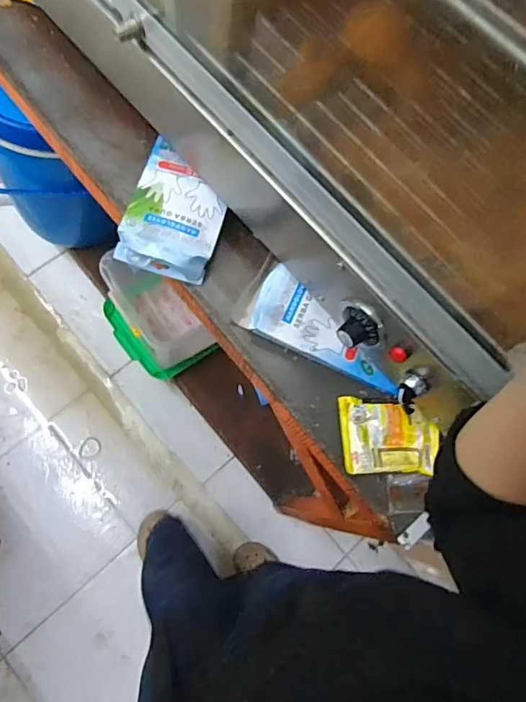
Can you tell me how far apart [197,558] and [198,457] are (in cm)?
33.5

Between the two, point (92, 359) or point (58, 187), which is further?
point (92, 359)

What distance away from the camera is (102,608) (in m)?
1.257

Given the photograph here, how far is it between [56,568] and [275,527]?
1.929 feet

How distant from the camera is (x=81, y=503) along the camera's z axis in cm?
130.8

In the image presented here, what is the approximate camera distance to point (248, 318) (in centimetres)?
59.5

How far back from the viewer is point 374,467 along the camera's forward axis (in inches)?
21.70

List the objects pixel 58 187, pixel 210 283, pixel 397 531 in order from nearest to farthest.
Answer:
pixel 397 531, pixel 210 283, pixel 58 187

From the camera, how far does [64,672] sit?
3.935 ft

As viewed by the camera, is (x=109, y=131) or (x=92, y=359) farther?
(x=92, y=359)

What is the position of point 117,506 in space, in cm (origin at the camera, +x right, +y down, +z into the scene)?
(-40.4, 43.1, 132.8)

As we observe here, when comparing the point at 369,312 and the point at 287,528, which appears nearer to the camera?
the point at 369,312

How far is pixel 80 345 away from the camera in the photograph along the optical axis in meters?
1.412

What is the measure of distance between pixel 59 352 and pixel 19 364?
0.119 meters

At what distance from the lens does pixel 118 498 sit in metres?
1.330

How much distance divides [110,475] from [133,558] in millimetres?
230

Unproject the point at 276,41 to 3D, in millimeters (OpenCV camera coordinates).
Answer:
(13, -315, 489)

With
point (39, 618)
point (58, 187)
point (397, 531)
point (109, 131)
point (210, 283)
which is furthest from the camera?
point (39, 618)

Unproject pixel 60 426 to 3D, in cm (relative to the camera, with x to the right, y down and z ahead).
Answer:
(-57.9, 21.5, 135.9)

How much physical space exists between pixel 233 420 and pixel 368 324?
0.880 metres

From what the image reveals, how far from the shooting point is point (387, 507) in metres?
0.552

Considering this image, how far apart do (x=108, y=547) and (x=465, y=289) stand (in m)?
1.199

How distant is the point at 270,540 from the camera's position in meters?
1.330
